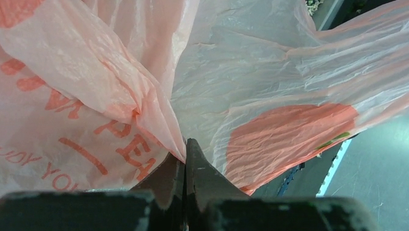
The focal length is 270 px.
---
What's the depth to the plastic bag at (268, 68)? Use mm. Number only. 226
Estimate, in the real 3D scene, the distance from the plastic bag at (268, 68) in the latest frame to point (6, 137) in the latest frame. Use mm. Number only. 193
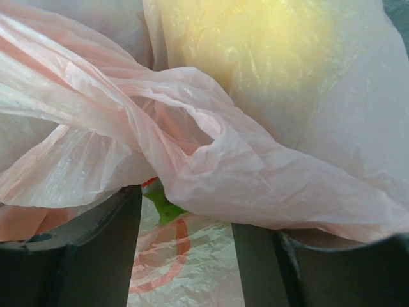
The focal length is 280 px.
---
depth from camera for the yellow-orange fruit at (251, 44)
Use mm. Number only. 167
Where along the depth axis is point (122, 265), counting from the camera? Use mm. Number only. 107
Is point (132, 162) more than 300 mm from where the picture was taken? Nope
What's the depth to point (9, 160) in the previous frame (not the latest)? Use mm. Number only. 144
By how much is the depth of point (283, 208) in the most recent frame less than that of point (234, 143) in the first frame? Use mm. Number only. 126
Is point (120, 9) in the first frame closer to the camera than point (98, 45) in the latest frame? Nope
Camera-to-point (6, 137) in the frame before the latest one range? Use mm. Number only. 142
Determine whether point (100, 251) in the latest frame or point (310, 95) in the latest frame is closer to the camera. point (100, 251) in the latest frame
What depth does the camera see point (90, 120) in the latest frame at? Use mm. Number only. 113
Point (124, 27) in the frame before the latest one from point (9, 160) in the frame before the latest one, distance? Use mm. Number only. 101
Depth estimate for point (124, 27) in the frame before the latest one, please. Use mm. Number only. 155
